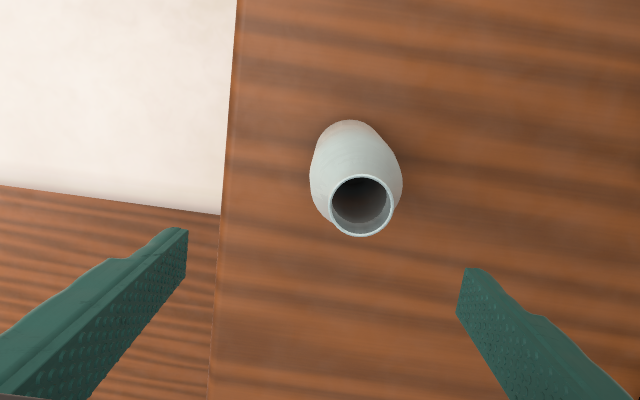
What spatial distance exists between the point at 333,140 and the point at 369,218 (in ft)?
0.216

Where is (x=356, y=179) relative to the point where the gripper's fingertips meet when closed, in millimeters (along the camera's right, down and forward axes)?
(35, -55, 236)

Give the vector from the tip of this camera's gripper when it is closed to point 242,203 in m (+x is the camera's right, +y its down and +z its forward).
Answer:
(-0.083, -0.030, 0.249)

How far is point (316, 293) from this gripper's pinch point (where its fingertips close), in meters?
0.285

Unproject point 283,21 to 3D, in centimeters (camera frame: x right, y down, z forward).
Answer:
(-3.4, -16.5, 40.5)

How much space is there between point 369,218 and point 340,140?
6.6 cm

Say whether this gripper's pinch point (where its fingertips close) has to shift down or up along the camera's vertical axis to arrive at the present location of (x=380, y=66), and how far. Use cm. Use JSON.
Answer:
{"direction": "up", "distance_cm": 16.0}

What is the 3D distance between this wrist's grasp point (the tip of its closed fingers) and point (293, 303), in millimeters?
294

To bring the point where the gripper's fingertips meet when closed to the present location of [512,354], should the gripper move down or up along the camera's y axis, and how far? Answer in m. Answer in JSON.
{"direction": "down", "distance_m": 0.019}

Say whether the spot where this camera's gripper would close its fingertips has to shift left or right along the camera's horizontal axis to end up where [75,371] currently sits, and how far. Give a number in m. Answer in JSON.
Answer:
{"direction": "left", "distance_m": 0.064}

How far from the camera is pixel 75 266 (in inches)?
52.85

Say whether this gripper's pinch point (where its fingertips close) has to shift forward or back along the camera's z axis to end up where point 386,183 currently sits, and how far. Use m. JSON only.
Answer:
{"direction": "forward", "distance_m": 0.065}

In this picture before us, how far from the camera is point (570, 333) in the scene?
48.8cm

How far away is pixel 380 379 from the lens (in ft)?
1.676

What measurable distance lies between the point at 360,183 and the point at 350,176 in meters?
0.183

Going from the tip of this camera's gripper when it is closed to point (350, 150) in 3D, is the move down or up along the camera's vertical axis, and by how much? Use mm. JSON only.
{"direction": "up", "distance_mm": 67}

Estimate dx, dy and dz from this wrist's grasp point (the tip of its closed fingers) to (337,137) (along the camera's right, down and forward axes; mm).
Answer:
(11, -80, 118)

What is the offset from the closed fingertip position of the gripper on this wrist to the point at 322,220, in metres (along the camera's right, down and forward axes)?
(0.001, -0.012, 0.252)

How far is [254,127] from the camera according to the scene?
1.419 feet

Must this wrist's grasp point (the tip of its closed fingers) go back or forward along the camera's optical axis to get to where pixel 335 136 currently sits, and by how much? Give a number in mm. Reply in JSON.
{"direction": "forward", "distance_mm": 125}
